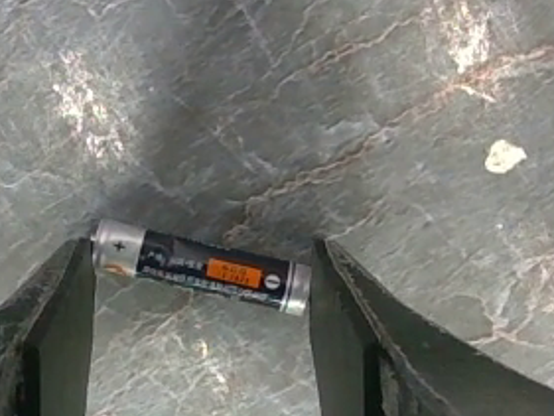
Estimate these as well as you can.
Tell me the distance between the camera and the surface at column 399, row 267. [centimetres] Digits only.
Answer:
15.5
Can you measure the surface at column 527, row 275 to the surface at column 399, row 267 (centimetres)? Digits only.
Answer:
2.5
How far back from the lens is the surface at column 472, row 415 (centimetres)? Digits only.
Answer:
7.5
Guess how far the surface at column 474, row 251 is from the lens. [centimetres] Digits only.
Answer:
15.4
